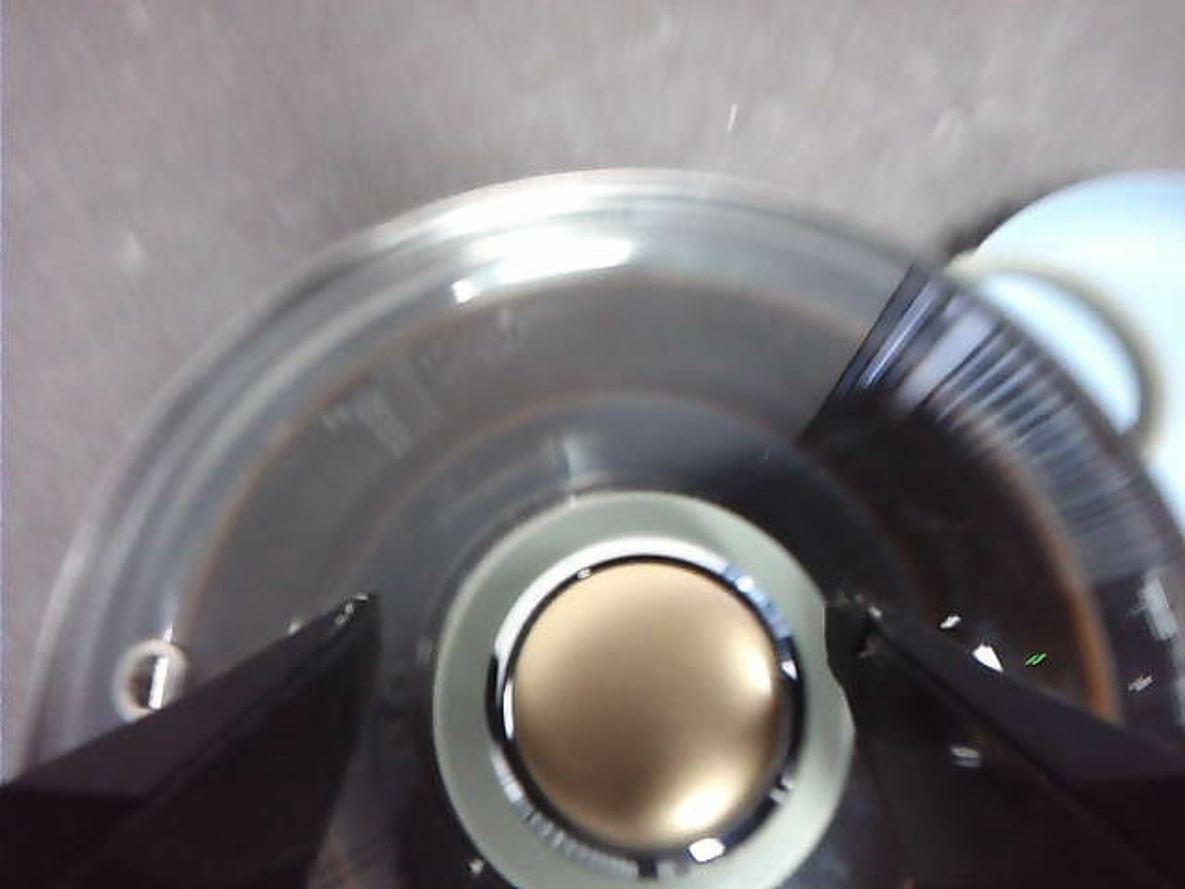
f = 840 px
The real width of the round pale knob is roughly 3.8 cm.
